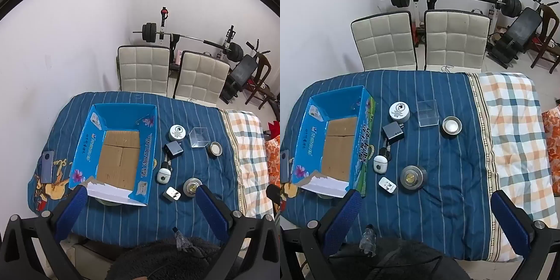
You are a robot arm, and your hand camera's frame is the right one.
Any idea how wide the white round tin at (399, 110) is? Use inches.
approx. 2.7 in
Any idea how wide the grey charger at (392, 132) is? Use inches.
approx. 2.4 in
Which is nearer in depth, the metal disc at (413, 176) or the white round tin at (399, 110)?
the metal disc
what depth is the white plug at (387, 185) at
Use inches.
approx. 16.6 in
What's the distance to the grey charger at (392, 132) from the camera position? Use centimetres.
approx. 48.7 cm
